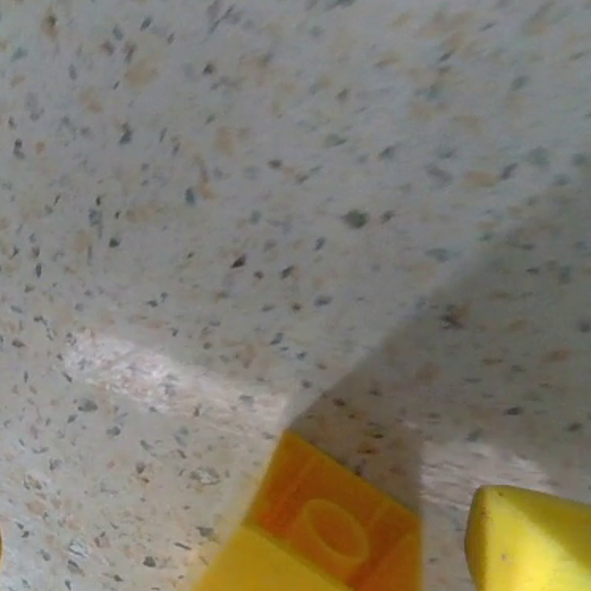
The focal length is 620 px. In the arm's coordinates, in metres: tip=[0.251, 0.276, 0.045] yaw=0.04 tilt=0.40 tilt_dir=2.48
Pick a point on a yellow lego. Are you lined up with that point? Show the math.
Yellow lego: at (306, 575)
Going straight down, the gripper lands at: (247, 490)
Gap right in the image ≈ 0.012 m
Gap up in the image ≈ -0.009 m
Image right, in the arm's axes = (cos(yaw), sin(yaw)) = (cos(0.04), sin(0.04)) = (0.999, 0.040)
Image up, in the arm's axes = (-sin(yaw), cos(yaw)) = (-0.040, 0.999)
Move = gap right × image right + gap up × image up = 0.012 × (0.999, 0.040) + (-0.009) × (-0.040, 0.999) = (0.012, -0.009) m
Goal = tip + move = (0.251, 0.276) + (0.012, -0.009) = (0.263, 0.267) m
Distance to move = √(0.012² + (-0.009)²) = 0.015 m
Lined up (within 0.02 m)? 0.015 < 0.02, so yes
